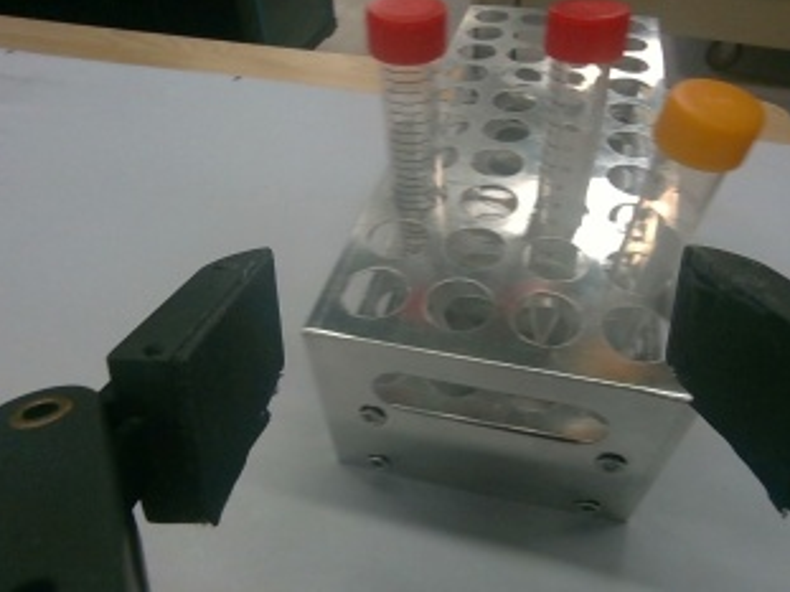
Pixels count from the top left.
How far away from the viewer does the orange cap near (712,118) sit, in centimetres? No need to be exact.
11 cm
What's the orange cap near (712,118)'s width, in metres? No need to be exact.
0.02 m
